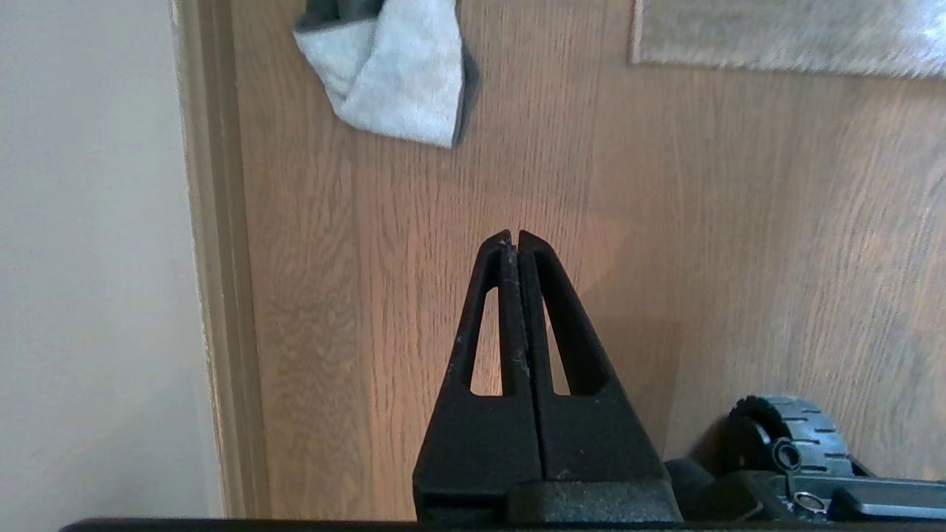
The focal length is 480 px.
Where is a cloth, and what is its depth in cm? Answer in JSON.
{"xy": [396, 69], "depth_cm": 46.3}
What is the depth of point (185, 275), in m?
0.451
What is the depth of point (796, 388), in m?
0.580
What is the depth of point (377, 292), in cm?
55.4
